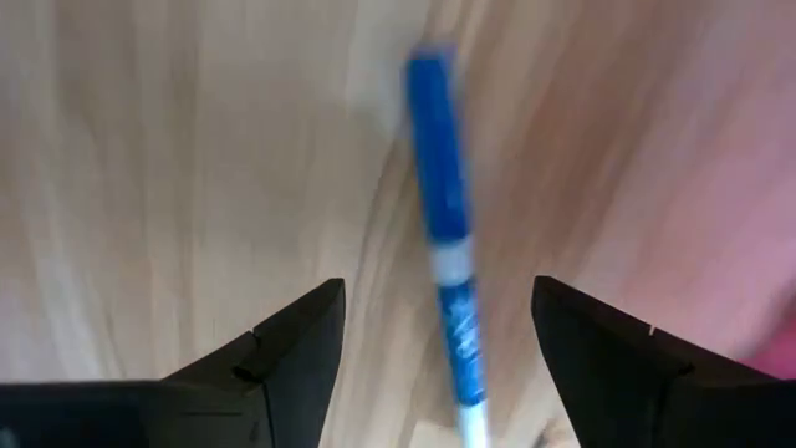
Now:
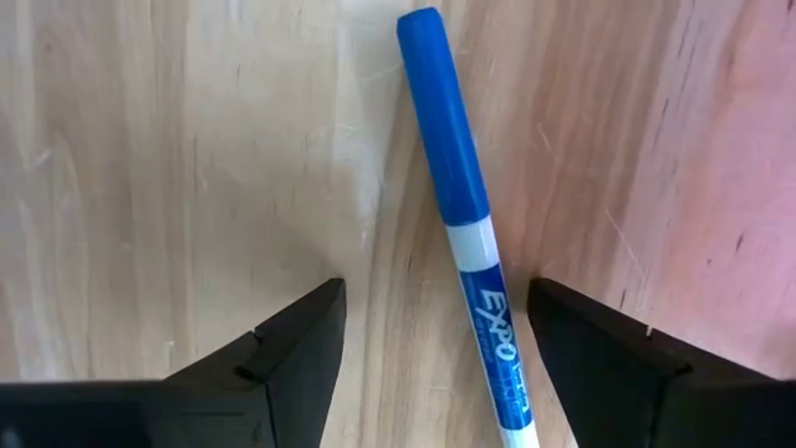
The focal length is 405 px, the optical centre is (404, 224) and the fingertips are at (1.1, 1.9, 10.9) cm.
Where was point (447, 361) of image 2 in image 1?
[418, 342]
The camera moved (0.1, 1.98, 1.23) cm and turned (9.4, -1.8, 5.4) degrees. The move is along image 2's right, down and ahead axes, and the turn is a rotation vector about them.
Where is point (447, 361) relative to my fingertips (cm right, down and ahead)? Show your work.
In image 1: (418, 342)
Lens distortion: small
Without the rotation = (418, 342) rotated by (-9.4, 1.8, -5.4) degrees = (447, 416)
Shift in y = 416 − 361 = 55 px
Pixels from centre = 416 − 224 = 192 px
Depth = (focal length × move down − pixels from centre × move ahead) / shift = (405 × 1.98 − 192 × 1.23) / 55 = (801.9 − 236.16) / 55 = 565.74 / 55 = 10.3 cm
Right of the camera = (x − centre x) × depth / focal length = (447 − 404) × 10.3 / 405 = 1.1 cm
Down from the camera = (y − centre y) × depth / focal length = (361 − 224) × 10.3 / 405 = 3.5 cm
From the fingertips = (right, down, depth) − fingertips = (1.1, 3.5, 10.3) − (1.1, 1.9, 10.9) = (0.0, 1.6, -0.6) cm
If I closed now, would that point be between the fingertips? maybe
